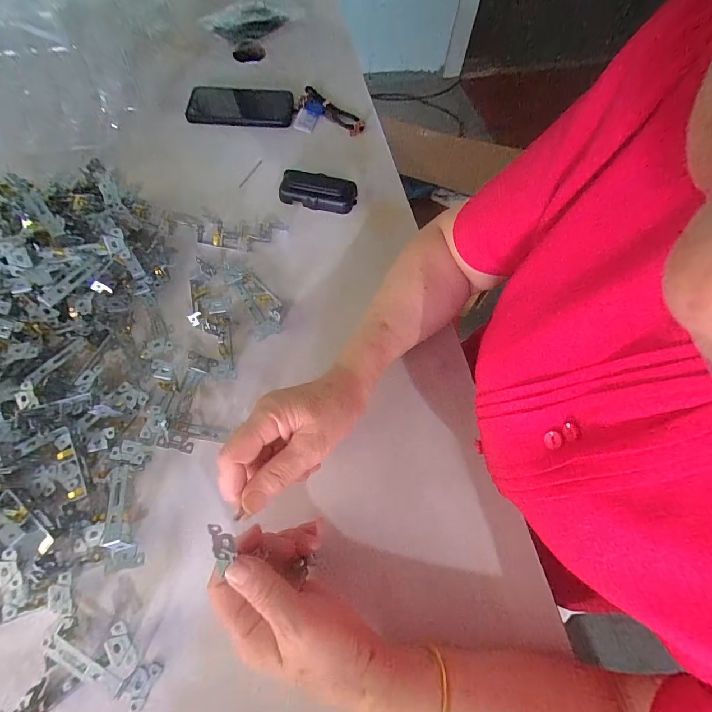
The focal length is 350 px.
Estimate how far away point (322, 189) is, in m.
0.489
